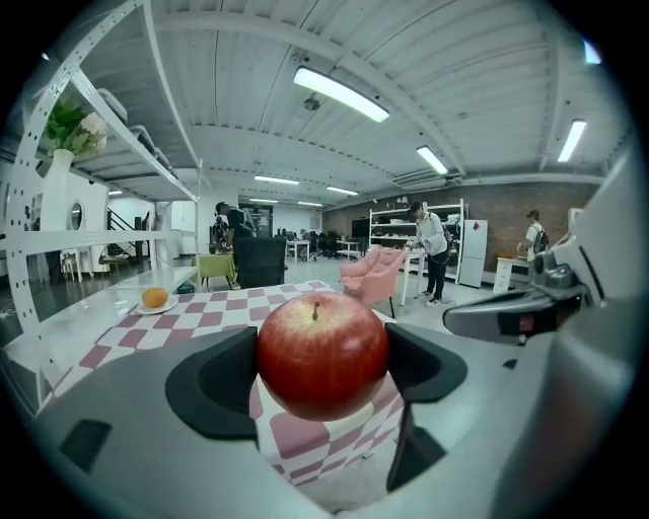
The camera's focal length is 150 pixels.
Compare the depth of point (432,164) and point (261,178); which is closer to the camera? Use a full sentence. Between point (432,164) and point (261,178), the one that comes first in depth is point (432,164).
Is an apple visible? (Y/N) Y
